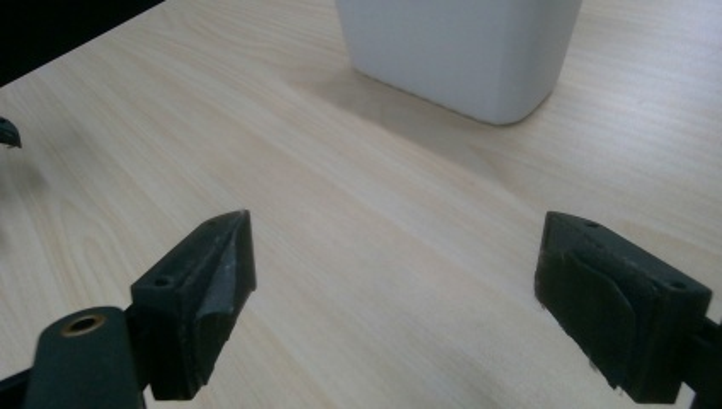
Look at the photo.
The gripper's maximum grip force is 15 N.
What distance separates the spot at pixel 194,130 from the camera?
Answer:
approx. 27.7 cm
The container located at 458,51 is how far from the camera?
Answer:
approx. 19.9 cm
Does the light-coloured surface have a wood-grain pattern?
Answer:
Yes, it does.
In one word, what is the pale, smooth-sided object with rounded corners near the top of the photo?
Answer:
Container
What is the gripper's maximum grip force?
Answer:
15 N
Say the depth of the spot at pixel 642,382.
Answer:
approx. 6.7 cm
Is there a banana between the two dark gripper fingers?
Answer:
No, there isn't.
